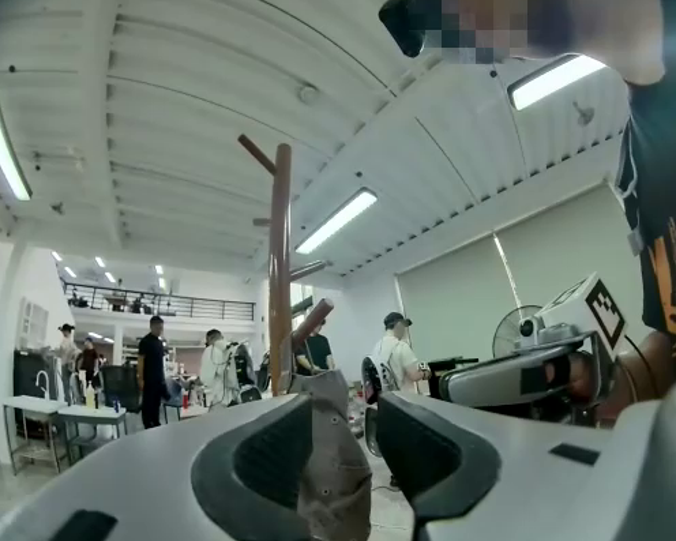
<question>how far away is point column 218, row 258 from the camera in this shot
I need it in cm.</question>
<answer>282.0cm.</answer>
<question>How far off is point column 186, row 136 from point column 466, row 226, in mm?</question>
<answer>3266mm.</answer>
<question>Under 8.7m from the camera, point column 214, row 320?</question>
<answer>Yep.</answer>
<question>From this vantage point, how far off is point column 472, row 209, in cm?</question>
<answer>253.1cm.</answer>
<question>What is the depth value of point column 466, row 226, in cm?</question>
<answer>258.8cm.</answer>
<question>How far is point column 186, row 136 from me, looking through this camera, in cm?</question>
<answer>126.4cm.</answer>
